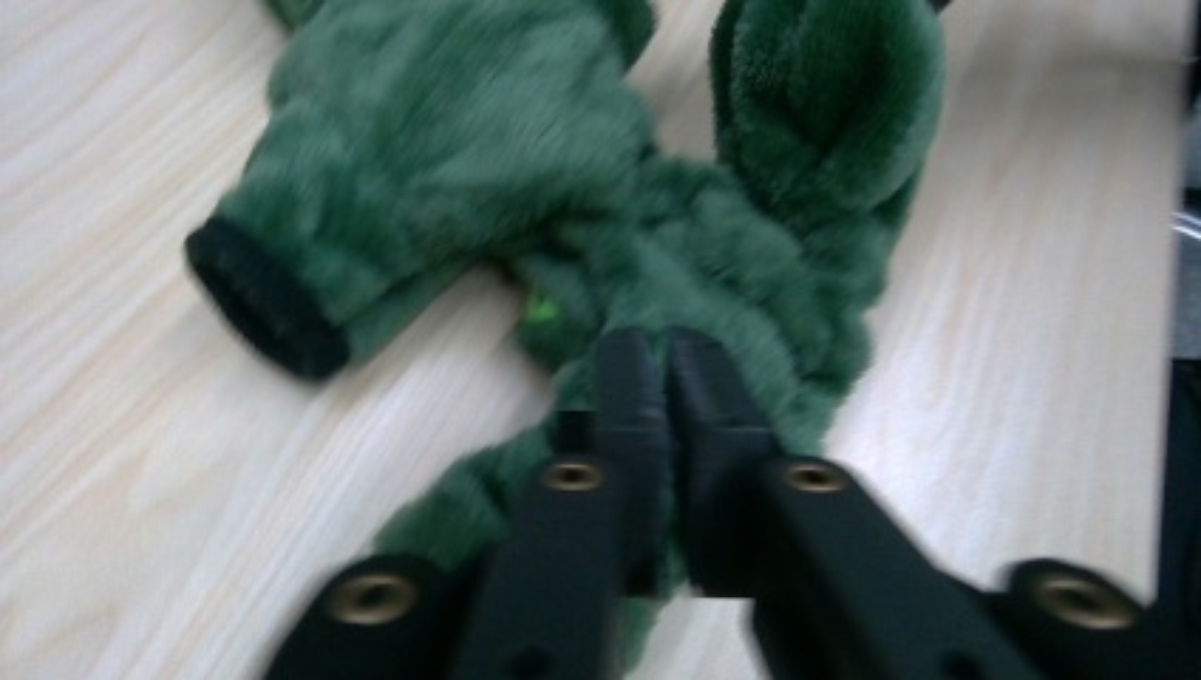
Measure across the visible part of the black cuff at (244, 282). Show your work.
Physical size ≈ 4.8 cm
Edge pixels: (193, 231), (335, 373)
Size in pixels = √((335 − 193)² + (373 − 231)²) = 201 px
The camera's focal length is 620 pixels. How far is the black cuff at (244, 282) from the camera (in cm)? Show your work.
Depth = focal length × physical size / size in pixels = 620 × 4.8 / 201 = 14.8 cm
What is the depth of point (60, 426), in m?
0.16
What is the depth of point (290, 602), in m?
0.15
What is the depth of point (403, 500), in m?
0.16
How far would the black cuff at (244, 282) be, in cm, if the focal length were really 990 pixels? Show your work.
Depth = focal length × physical size / size in pixels = 990 × 4.8 / 201 = 23.6 cm
